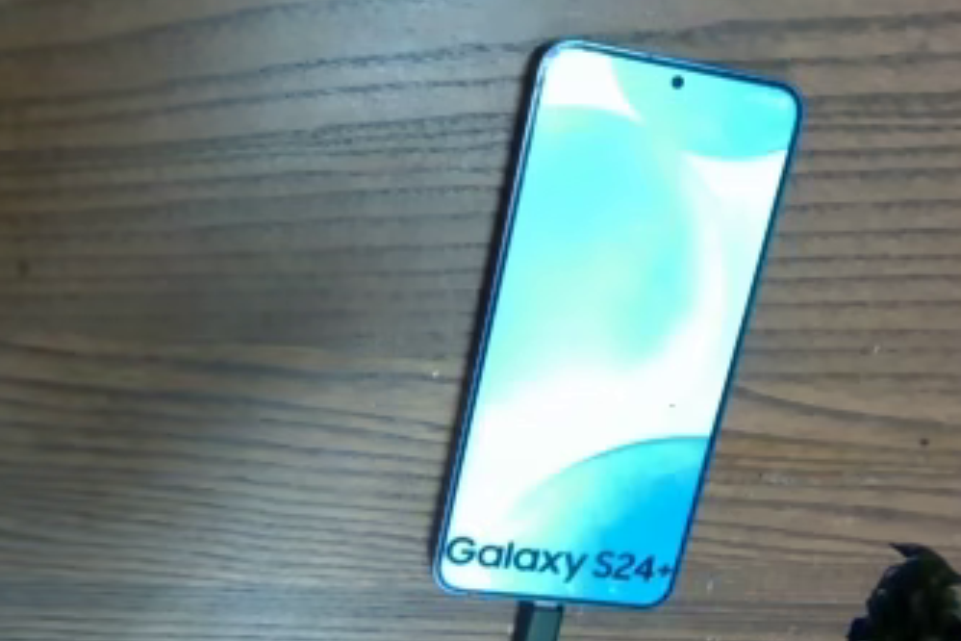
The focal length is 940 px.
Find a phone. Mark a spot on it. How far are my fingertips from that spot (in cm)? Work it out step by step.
Where the fingertips would meet: pixel (345, 635), depth ≈ 9.5 cm
Phone: pixel (656, 137), depth ≈ 24.7 cm
Forward = object depth − fingertip depth = 24.7 − 9.5 = 15.2 cm
Right of the fingertips ≈ 8.0 cm
Down from the fingertips ≈ -7.7 cm
Distance = √(forward² + right² + down²) = √(15.2² + 8.0² + (-7.7)²) = 18.8 cm
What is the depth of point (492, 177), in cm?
25.3
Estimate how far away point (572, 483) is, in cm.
26.9
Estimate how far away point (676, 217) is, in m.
0.25
